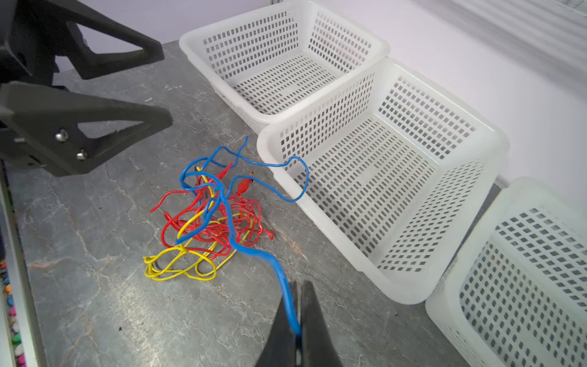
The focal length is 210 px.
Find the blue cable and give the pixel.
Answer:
(279,273)

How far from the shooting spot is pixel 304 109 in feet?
1.015

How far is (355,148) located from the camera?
41.5 cm

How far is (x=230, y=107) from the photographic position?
42.3 centimetres

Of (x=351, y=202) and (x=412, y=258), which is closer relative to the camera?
(x=412, y=258)

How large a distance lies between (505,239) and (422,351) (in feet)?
0.755

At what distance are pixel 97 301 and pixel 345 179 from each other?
388 mm

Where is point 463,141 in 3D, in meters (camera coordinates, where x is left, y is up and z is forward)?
(-0.307, 0.060, 0.379)

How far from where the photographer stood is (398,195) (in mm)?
376

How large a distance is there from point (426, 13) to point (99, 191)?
0.671 metres

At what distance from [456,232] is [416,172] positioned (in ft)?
0.596

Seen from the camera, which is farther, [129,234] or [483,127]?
[483,127]

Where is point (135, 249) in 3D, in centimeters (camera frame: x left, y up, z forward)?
(22.8, -9.7, 29.2)

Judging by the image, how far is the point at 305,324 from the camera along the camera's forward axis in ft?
0.223

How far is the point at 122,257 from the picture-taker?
11.24 inches

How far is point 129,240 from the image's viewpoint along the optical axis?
0.974ft

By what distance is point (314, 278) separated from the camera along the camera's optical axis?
300 millimetres

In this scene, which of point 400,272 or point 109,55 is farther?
point 400,272
